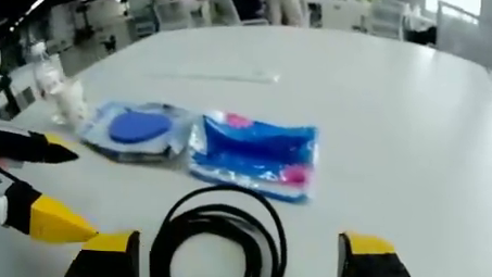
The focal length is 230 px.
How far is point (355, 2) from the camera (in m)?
2.366
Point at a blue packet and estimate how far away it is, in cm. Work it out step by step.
Location: (269, 159)
Opposite edges: (189, 146), (314, 166)
Apparent size = √((314 − 189)² + (166 − 146)²) = 127 px
Actual size ≈ 13.4 cm
Distance from the camera = focal length × actual size / apparent size = 230 × 13.4 / 127 = 24.3 cm
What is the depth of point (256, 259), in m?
0.155
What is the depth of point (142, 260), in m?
0.165
